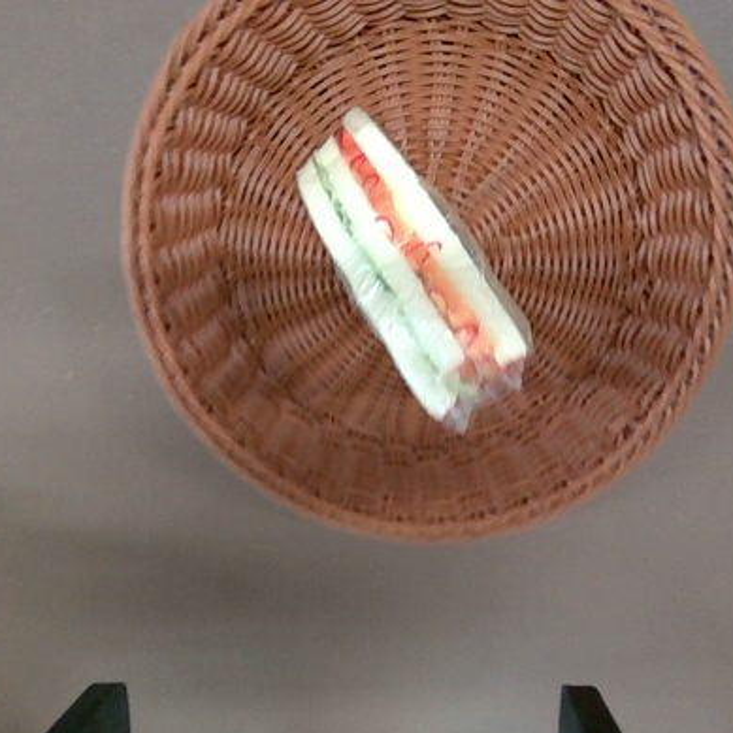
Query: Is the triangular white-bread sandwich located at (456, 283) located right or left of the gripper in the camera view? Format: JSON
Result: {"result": "right"}
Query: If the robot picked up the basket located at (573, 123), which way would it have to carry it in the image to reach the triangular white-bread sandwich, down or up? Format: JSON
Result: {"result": "down"}
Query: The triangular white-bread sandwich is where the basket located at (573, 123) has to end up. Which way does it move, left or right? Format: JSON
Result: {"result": "left"}
